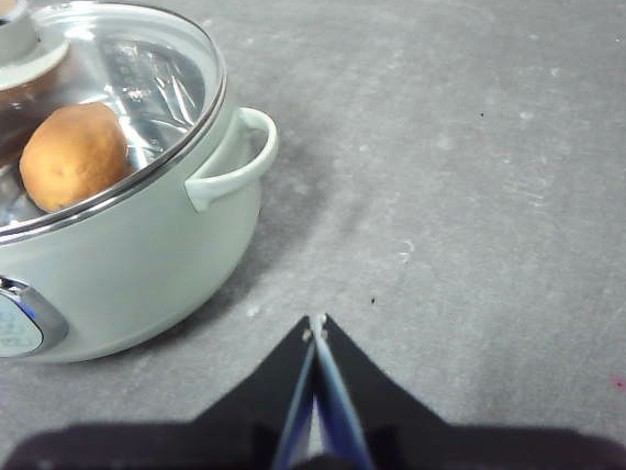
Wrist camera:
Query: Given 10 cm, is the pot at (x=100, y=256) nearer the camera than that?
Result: no
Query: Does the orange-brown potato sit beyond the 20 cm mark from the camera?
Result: yes
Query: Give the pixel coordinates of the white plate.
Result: not in the image
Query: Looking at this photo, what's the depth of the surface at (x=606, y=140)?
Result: 43.6 cm
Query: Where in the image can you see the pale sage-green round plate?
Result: no pale sage-green round plate in this image
